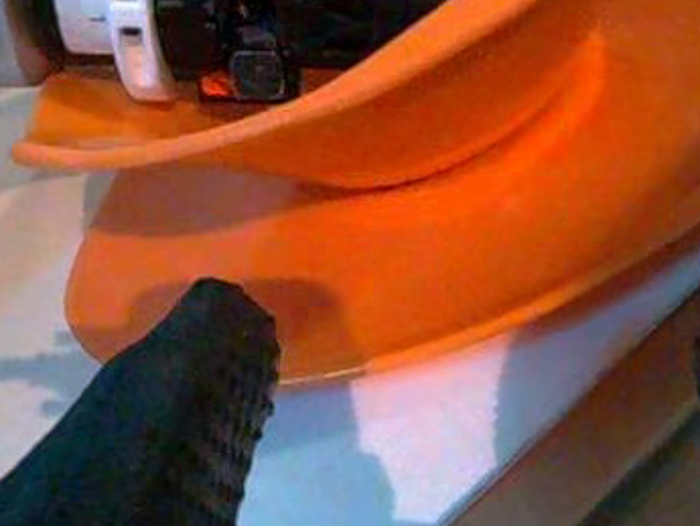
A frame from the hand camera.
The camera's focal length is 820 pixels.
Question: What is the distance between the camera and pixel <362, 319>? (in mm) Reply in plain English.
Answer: Pixel <362, 319> has a depth from the camera of 188mm.

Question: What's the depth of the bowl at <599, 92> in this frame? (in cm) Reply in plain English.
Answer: The depth of the bowl at <599, 92> is 20.0cm.

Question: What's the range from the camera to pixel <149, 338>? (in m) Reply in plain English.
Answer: Relative to the camera, pixel <149, 338> sits at a depth of 0.089m.

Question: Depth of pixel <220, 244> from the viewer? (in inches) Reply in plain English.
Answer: From the viewpoint of this photo, pixel <220, 244> is 8.9in away.

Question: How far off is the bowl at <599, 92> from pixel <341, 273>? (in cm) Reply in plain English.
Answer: The real-world distance between pixel <341, 273> and the bowl at <599, 92> is approximately 7.9cm.

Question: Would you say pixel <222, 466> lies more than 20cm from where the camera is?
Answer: no

